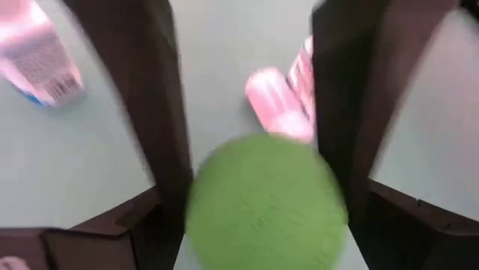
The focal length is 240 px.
In which direction, leftward or rightward from the camera, would a sideways sweep of the white bottle located at (37, 64) bring it into contact with the pink capsule-shaped bottle located at (275, 102)?

rightward

Quick one, camera's view: which side of the white bottle located at (37, 64) is farther from the gripper, left or right?

left

